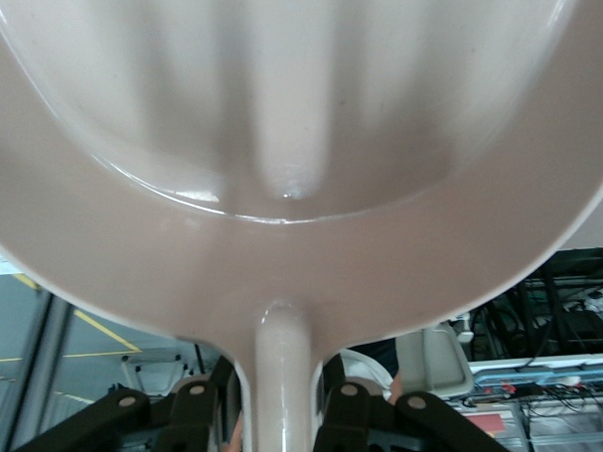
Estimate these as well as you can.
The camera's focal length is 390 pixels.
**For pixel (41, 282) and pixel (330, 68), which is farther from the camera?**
pixel (330, 68)

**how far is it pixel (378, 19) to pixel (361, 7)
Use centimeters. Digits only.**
0.8

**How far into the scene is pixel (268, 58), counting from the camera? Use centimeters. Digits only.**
14.3

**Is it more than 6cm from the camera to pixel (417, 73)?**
Yes.

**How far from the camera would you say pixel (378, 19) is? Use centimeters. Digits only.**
13.6

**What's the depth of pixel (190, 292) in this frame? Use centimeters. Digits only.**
14.3

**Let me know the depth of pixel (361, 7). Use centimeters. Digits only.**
13.4

